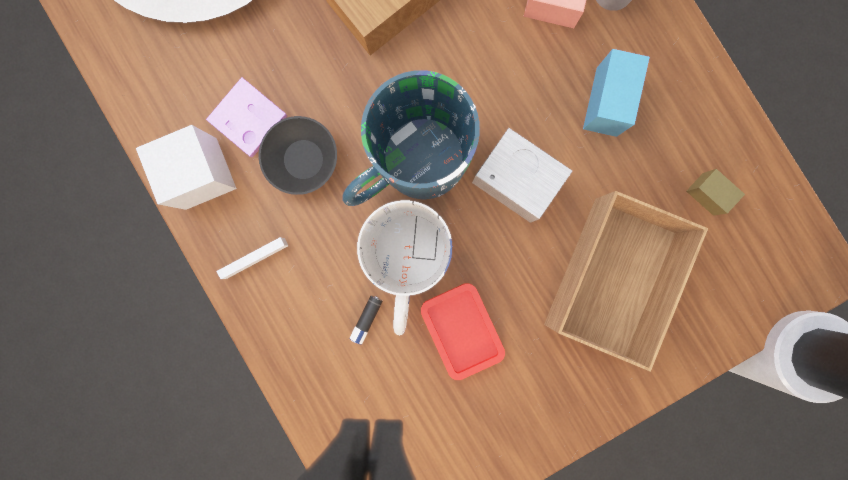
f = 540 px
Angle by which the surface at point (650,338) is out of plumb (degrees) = 0
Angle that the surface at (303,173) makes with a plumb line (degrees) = 88
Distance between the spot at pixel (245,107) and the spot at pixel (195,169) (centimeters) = 9.4
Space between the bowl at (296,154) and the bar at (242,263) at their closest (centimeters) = 4.6
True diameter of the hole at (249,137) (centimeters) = 1.5
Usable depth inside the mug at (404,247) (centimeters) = 9.7
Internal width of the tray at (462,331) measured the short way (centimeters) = 4.8
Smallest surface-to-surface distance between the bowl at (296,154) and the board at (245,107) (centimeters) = 1.4
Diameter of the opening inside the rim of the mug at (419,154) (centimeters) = 9.0
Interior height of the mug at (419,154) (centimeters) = 12.4
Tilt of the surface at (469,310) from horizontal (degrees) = 0
